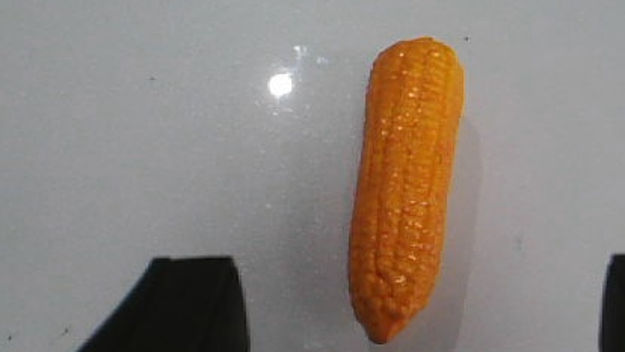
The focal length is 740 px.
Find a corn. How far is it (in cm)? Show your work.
Pixel: (415, 91)
Edges: (385, 341), (422, 38)
Size in pixels = sqrt((422 - 385)^2 + (341 - 38)^2) = 305 px
Real size: about 13.2 cm
Depth = focal length * real size / size in pixels = 740 * 13.2 / 305 = 32.0 cm
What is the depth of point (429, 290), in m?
0.303
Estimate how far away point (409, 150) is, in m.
0.311
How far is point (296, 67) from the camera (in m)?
0.382
